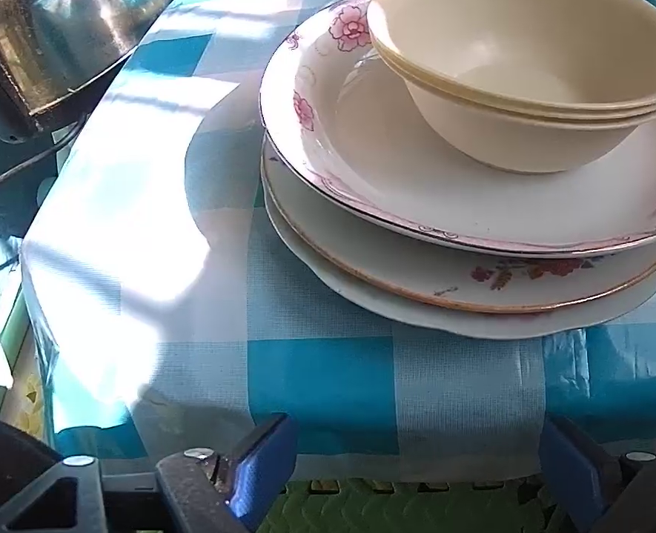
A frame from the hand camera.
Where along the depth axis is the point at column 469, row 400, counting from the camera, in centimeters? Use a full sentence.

The point at column 469, row 400 appears at a camera distance of 19.0 centimeters.

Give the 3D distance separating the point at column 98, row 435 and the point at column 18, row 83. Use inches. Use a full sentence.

As the crow flies, the point at column 98, row 435 to the point at column 18, row 83 is 11.6 inches.

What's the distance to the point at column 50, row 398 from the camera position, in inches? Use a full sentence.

Relative to the camera, the point at column 50, row 398 sits at a depth of 8.6 inches.

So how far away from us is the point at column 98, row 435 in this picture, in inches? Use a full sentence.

The depth of the point at column 98, row 435 is 8.3 inches.

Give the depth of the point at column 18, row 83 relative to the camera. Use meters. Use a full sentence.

The point at column 18, row 83 has a depth from the camera of 0.361 meters.

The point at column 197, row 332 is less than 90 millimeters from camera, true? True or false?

false

